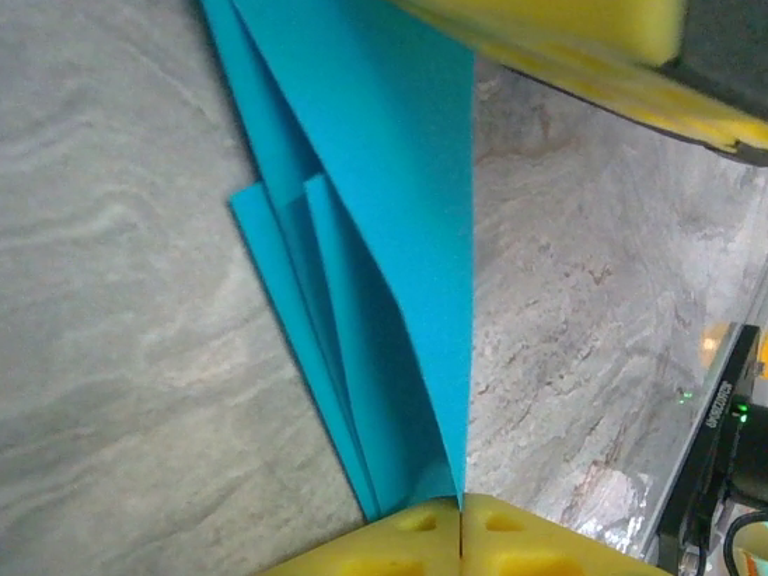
### How far is the thin cyan-blue paper sheet at column 351, row 90 beyond where the jaws currently end, along the gripper axis?
5 millimeters

### pointing at the thin cyan-blue paper sheet at column 351, row 90: required horizontal and vertical move
left by 14 millimeters, up by 68 millimeters

